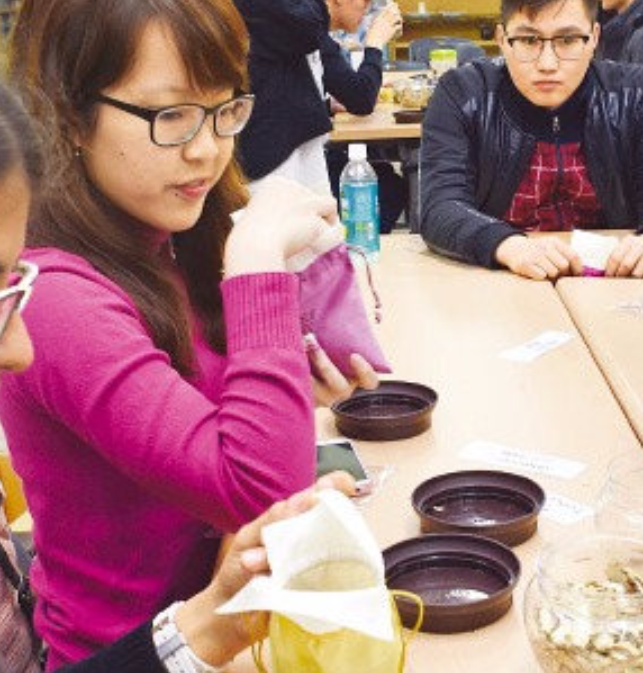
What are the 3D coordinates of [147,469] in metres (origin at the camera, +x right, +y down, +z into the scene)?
(-0.19, 0.15, 1.24)

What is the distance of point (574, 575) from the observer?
108cm

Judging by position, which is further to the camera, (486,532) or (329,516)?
(486,532)

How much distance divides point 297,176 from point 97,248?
2592 millimetres

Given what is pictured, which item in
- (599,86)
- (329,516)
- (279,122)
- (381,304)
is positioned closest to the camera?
(329,516)

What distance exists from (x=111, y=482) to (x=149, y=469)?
0.41ft

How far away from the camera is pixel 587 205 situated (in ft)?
9.45

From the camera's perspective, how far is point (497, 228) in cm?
257

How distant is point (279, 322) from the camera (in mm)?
1321

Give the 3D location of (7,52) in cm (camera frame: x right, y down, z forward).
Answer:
(-40, -36, 141)

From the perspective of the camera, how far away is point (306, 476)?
1.29 metres

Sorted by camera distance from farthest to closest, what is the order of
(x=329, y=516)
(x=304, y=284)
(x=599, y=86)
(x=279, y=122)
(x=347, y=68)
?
(x=347, y=68) > (x=279, y=122) > (x=599, y=86) > (x=304, y=284) > (x=329, y=516)

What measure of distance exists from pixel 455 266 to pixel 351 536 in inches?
66.9

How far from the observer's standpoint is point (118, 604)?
1.37 m

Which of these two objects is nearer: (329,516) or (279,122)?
(329,516)

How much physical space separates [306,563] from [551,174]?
206cm

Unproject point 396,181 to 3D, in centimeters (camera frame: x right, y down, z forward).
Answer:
(37, -76, 531)

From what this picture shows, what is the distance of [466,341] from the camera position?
2.04m

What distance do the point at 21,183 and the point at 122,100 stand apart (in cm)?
54

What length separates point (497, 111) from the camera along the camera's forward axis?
9.20 ft

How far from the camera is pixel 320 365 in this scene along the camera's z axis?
5.19 ft

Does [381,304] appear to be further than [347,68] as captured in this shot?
No

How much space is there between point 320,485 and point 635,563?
1.06 feet
